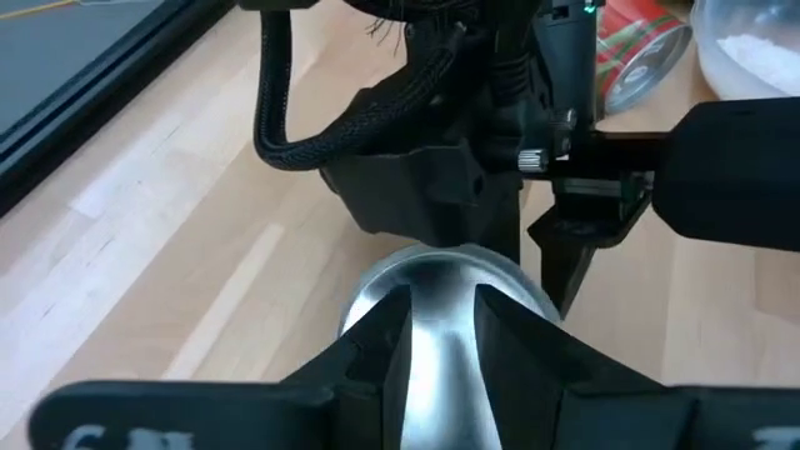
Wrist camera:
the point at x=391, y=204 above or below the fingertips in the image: above
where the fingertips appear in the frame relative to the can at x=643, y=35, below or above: below
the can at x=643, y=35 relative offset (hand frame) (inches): right by 5.7, up by 3.3, forward by 7.5
